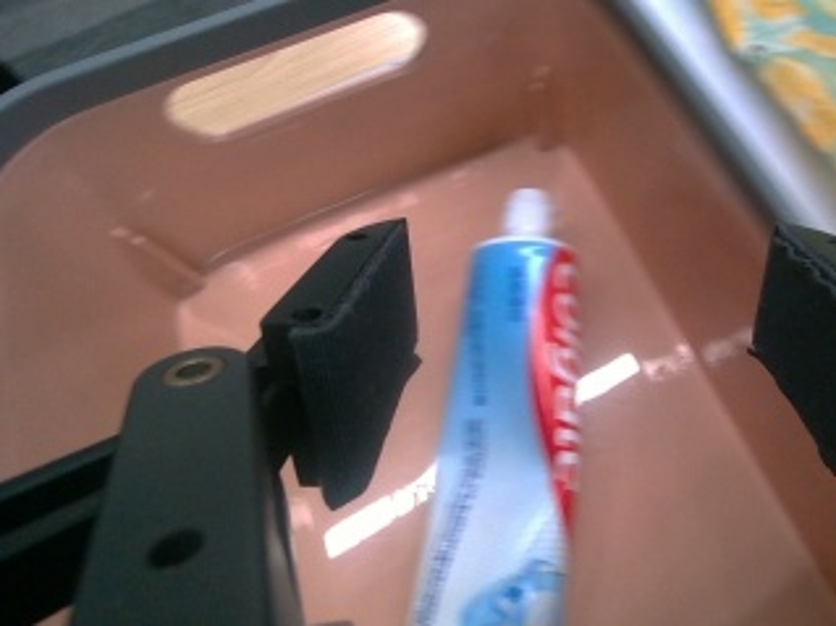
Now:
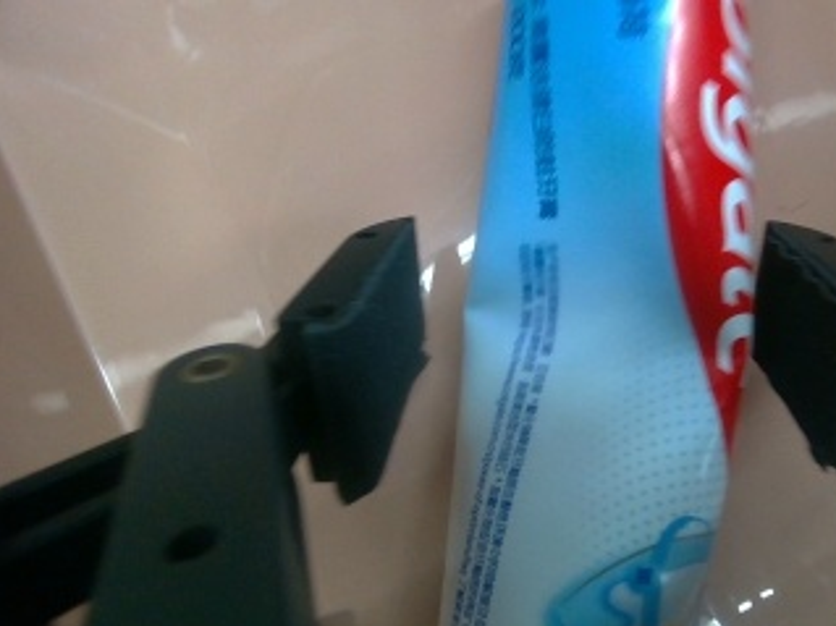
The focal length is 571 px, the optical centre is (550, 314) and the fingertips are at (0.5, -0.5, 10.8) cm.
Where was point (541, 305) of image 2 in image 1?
[477, 452]
